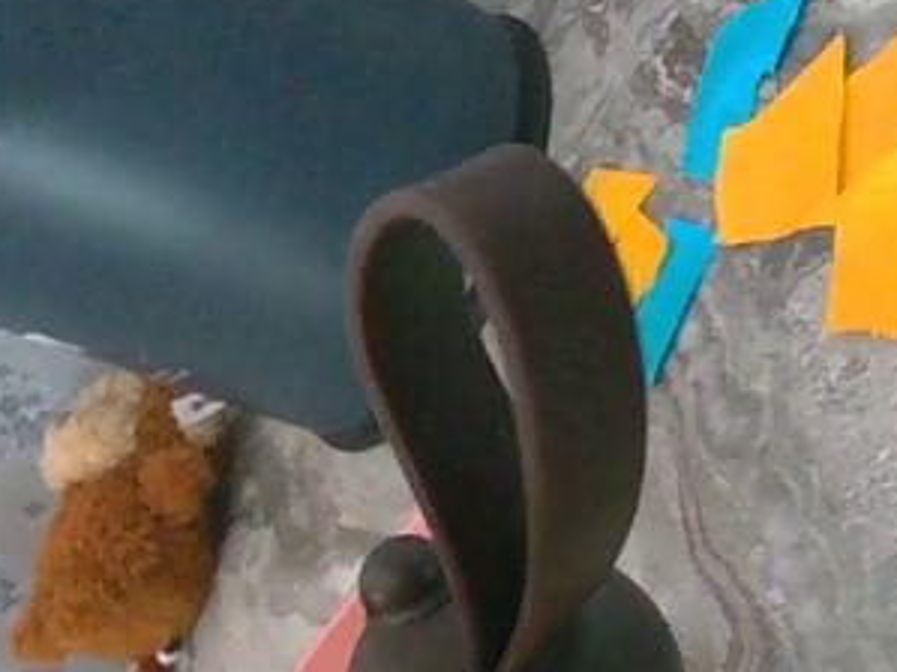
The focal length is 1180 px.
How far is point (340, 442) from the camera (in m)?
0.568
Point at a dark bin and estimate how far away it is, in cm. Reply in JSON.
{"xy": [97, 97], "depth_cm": 41.5}
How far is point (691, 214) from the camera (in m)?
0.407
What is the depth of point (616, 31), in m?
0.495
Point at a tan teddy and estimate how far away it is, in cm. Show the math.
Location: (136, 454)
Edges: (43, 543), (211, 570)
Apparent size = √((211 - 43)² + (570 - 543)²) = 170 px
Actual size ≈ 9.6 cm
Distance from the camera = focal length · actual size / apparent size = 1180 · 9.6 / 170 = 66.6 cm
